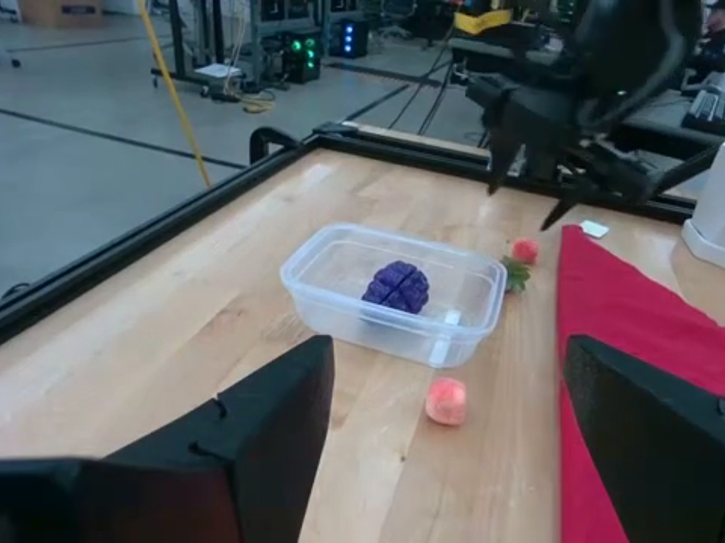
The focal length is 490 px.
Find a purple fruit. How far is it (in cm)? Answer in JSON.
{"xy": [396, 291], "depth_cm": 39.8}
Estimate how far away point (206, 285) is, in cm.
43.7
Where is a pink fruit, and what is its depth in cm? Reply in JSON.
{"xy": [446, 391], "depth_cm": 32.8}
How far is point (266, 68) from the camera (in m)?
4.258
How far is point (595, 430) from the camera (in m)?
0.092
